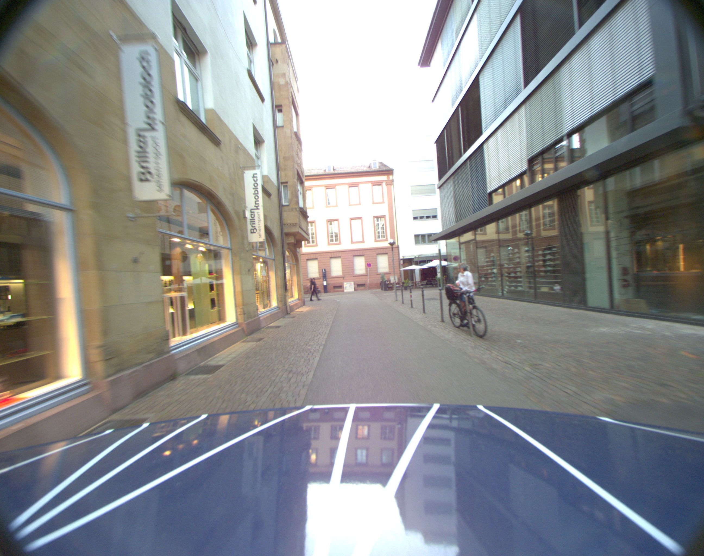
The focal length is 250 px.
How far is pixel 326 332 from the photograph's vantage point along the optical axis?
304 inches

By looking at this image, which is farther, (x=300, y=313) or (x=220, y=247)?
(x=300, y=313)

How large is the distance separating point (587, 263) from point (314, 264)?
24419 mm

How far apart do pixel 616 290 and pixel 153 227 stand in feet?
34.9

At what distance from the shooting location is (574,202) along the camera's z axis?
7.45m

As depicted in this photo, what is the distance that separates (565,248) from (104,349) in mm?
11113

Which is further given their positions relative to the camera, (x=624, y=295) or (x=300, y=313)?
(x=300, y=313)

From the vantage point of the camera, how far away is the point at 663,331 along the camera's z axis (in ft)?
17.5

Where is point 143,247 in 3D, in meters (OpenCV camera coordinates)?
(-3.19, -0.51, 3.76)

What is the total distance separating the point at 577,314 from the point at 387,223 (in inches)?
886

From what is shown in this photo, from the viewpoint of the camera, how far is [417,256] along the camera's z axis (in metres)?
28.7

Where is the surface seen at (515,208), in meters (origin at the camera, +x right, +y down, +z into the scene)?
(6.22, -2.74, 9.46)

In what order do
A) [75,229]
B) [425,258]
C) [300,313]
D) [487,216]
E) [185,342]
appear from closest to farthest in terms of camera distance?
[75,229]
[185,342]
[487,216]
[300,313]
[425,258]

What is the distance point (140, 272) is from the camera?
3.68m

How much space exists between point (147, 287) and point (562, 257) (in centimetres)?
1075

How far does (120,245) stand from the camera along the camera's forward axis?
3382 millimetres

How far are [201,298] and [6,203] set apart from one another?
11.8 feet

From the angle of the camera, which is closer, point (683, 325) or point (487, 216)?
point (683, 325)

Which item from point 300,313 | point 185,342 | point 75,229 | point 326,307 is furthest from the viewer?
point 326,307

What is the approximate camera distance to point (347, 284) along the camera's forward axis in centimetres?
2830

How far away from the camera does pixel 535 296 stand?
1131 centimetres

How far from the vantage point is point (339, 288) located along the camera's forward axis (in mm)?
28879

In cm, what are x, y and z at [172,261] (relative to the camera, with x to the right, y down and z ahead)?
(-371, -40, 508)
